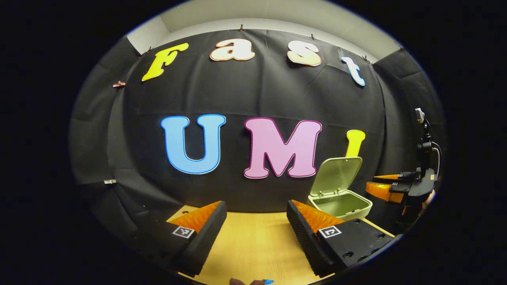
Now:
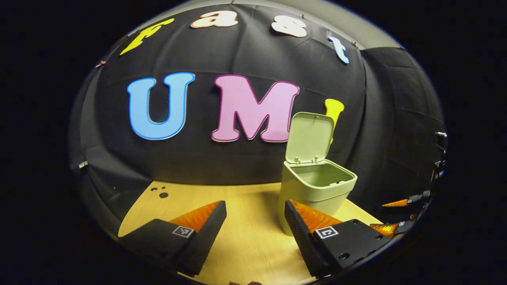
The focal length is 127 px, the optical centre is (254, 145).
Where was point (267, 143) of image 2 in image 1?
[293, 179]
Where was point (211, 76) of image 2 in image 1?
[241, 119]
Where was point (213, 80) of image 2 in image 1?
[243, 122]
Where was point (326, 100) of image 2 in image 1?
[348, 132]
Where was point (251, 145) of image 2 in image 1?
[279, 181]
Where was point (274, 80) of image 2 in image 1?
[298, 120]
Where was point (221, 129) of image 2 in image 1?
[252, 168]
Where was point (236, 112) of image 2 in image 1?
[265, 153]
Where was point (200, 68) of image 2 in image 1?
[229, 110]
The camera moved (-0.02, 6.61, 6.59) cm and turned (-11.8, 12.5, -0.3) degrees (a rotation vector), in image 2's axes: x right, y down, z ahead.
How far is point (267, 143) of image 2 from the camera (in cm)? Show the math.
Match in image 1: (293, 179)
Lens distortion: too large to triangulate
Estimated depth ≈ 55.9 cm
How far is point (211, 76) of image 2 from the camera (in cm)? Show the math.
Match in image 1: (241, 119)
Lens distortion: too large to triangulate
Estimated depth ≈ 38.5 cm
